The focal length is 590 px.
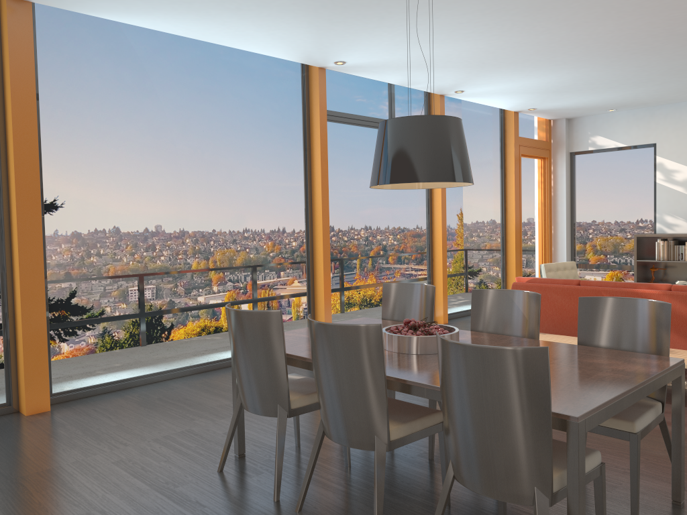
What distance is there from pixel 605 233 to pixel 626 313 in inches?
291

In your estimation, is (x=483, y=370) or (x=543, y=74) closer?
(x=483, y=370)

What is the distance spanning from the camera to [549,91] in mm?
8063

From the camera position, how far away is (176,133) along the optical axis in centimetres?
558

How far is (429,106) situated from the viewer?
820 cm

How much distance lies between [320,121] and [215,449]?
3.95m

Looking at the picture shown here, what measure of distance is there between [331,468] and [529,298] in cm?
155

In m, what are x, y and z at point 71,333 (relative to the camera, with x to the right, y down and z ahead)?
(-2.26, 0.68, 4.95)

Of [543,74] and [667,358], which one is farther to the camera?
[543,74]

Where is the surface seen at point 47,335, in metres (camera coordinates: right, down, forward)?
(-2.38, 0.67, 4.79)

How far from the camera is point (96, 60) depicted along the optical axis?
5.06 m

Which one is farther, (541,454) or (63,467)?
(63,467)

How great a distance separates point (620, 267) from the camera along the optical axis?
983 centimetres

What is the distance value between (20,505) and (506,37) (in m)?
5.32

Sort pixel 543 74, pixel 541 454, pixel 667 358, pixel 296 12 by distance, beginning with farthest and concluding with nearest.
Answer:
pixel 543 74 > pixel 296 12 > pixel 667 358 > pixel 541 454

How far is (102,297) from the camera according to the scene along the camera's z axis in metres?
5.12

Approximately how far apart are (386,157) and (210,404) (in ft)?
8.80

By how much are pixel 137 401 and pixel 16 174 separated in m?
2.00

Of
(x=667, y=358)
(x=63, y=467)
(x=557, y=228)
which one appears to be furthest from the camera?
(x=557, y=228)

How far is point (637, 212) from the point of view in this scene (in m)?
9.63

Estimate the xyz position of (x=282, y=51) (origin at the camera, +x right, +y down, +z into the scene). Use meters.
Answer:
(-0.61, -2.01, 5.93)

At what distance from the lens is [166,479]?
3.32 meters

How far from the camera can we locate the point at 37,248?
15.0ft
